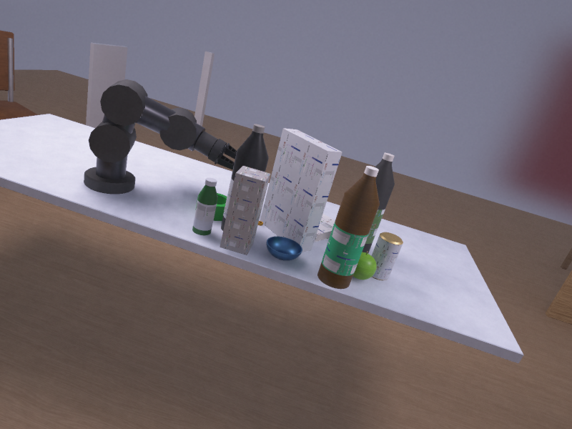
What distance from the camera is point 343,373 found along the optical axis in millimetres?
1654

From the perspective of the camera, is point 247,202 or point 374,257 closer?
point 247,202

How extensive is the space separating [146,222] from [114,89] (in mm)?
362

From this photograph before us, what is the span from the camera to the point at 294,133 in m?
1.112

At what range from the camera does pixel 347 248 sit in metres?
0.955

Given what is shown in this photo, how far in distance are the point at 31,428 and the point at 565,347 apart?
2642 mm

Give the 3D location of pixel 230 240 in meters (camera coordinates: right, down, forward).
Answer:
(-0.144, 0.068, 1.027)

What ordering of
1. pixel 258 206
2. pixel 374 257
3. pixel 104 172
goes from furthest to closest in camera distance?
pixel 104 172, pixel 374 257, pixel 258 206

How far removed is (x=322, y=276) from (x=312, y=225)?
0.532 ft

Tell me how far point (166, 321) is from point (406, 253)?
1.025 meters

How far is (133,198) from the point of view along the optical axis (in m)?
1.175

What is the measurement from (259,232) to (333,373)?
809 mm

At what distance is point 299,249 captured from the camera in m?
1.084

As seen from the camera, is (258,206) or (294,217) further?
(294,217)

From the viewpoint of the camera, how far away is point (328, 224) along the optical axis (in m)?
1.305

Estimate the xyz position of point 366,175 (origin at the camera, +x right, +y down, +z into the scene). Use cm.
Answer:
(18.7, -9.0, 91.8)

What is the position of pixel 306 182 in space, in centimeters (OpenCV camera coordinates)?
(5.6, -8.7, 107.7)

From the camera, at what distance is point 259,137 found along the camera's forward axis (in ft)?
3.406

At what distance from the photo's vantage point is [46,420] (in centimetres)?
116.6

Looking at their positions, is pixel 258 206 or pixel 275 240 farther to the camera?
pixel 275 240

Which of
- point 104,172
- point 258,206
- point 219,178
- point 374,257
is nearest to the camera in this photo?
point 258,206

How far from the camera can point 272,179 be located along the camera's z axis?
1190mm

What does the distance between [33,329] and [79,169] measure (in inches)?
25.84
